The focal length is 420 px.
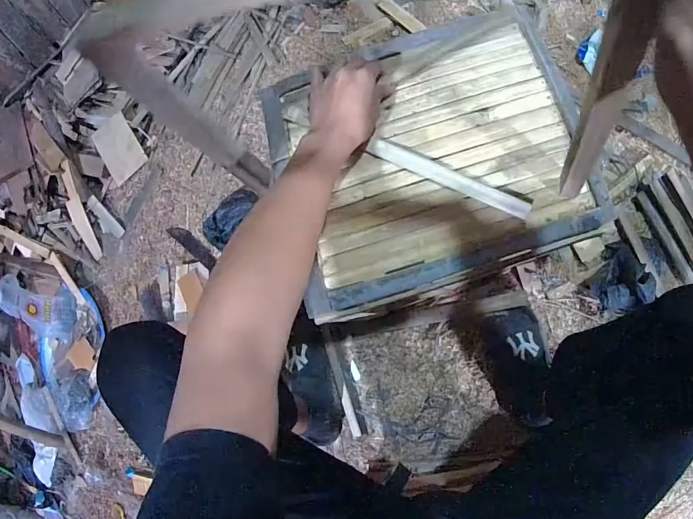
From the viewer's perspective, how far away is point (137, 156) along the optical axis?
1101mm

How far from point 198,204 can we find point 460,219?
75.4 centimetres

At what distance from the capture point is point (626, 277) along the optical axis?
640mm

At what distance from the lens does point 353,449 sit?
0.797 meters

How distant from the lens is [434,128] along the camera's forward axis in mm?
504

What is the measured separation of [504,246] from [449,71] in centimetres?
24.5

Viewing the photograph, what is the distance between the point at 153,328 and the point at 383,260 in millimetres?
290

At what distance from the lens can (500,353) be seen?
71.5 cm

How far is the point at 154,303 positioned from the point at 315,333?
0.501 m

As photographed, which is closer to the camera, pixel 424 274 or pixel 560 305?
pixel 424 274

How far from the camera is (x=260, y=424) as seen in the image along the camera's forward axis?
0.271m

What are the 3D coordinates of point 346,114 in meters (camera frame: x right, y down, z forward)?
(-0.003, -0.156, 0.435)

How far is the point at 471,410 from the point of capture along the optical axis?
0.730 m

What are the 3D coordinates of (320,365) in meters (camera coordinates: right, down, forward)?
(-0.055, 0.204, 0.792)

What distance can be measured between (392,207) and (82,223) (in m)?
1.078

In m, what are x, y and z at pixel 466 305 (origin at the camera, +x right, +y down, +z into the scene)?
(0.224, 0.088, 0.762)

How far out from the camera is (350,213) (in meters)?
0.514

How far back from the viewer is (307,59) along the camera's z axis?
100.0 cm

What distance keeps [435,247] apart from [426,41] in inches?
11.24
